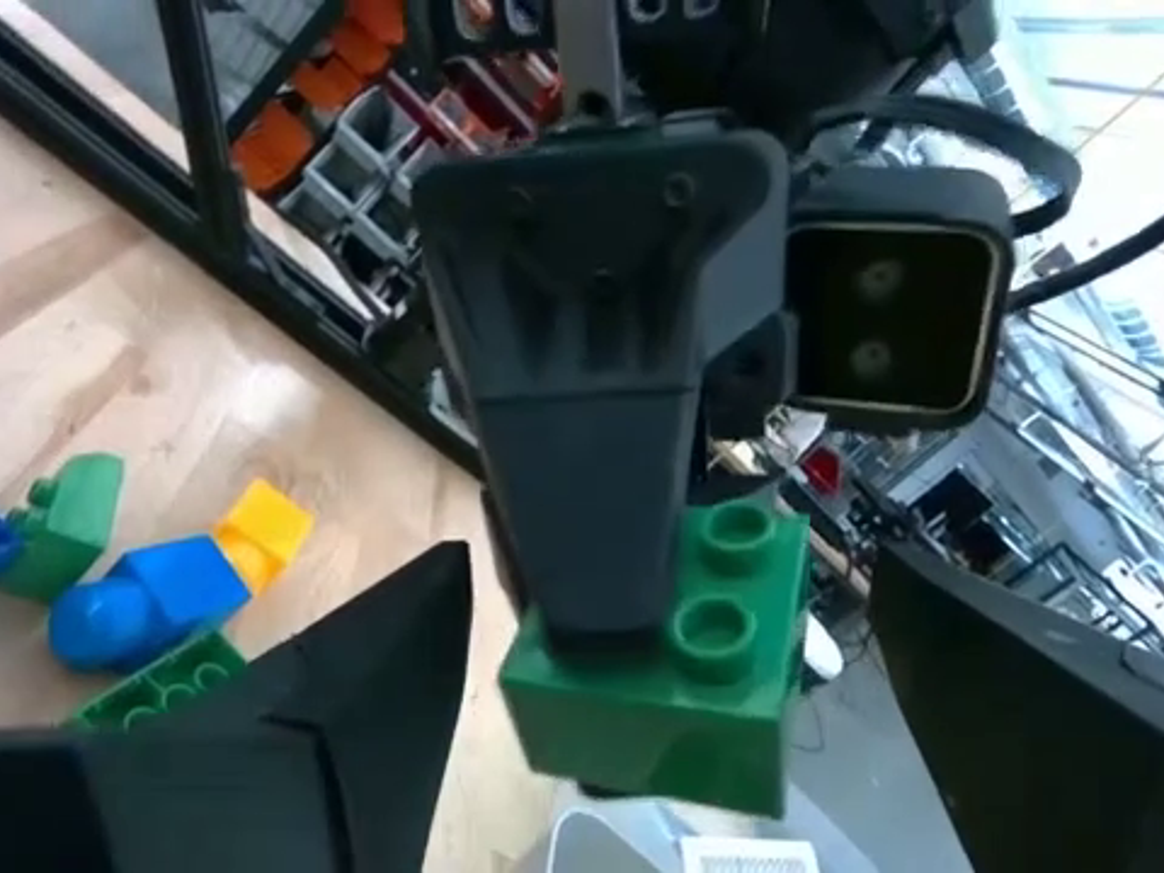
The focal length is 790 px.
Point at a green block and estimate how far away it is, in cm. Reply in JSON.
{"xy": [66, 520], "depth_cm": 25.1}
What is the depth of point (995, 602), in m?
0.08
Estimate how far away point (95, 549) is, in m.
0.25
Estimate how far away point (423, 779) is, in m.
0.08
